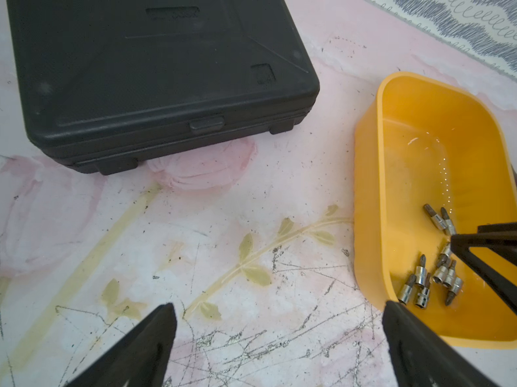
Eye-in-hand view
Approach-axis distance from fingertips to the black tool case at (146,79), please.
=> 4.9 inches
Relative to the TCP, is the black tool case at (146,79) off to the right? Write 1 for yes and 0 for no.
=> 0
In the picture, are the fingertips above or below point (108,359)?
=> above
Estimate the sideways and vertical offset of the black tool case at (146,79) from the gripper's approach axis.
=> 4.0 inches to the left, 3.3 inches up
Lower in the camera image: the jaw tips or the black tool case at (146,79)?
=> the jaw tips
